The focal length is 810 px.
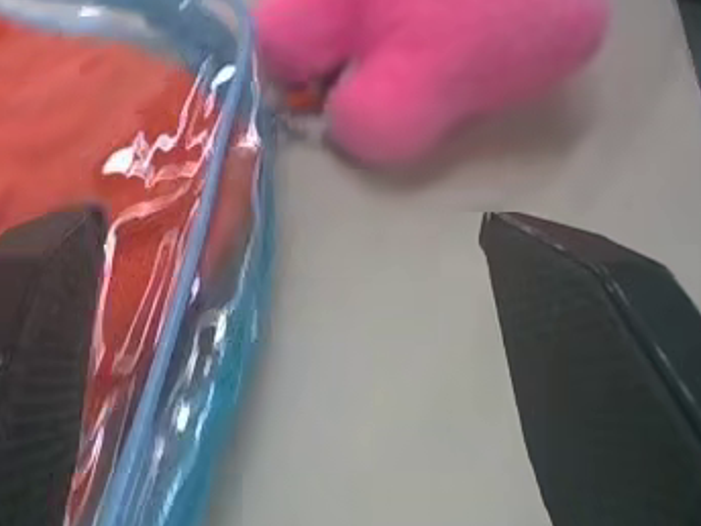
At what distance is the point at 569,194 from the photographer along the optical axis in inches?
9.89

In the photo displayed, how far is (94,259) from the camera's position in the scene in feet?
0.309

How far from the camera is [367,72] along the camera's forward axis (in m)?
0.231

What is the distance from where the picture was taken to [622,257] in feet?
0.269

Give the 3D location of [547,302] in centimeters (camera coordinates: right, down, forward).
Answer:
(2.0, 0.4, 8.8)

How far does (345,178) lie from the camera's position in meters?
0.243

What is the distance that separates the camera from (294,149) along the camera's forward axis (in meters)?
0.245

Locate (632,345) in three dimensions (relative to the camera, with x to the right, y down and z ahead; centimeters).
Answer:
(2.3, 0.7, 7.2)

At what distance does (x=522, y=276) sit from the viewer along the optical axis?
0.095m

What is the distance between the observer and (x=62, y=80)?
233mm

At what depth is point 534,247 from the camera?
9.1cm

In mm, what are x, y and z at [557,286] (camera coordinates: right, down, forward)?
(21, 2, 85)
